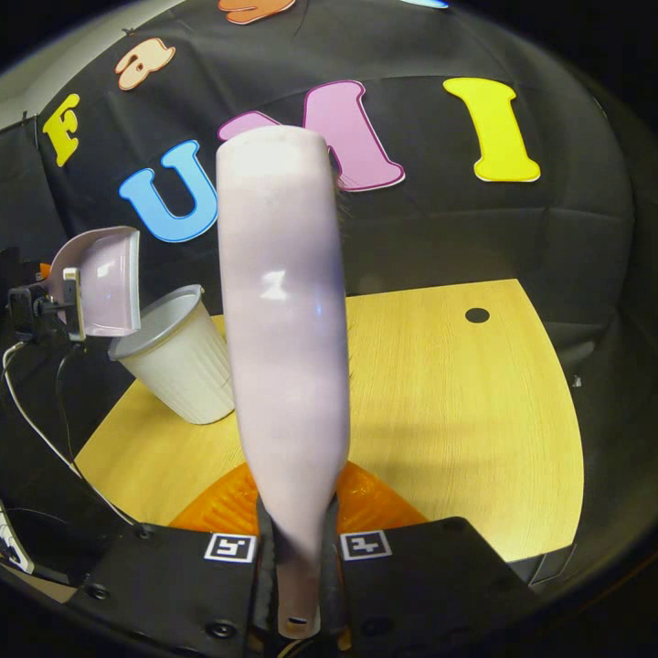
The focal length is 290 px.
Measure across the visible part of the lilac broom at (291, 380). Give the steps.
True size ≈ 3.8 cm
Edges: (232, 385), (348, 376)
Size in pixels = √((348 − 232)² + (385 − 376)²) = 116 px
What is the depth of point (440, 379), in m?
0.439
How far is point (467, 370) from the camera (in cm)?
42.8
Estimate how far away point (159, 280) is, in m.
0.928
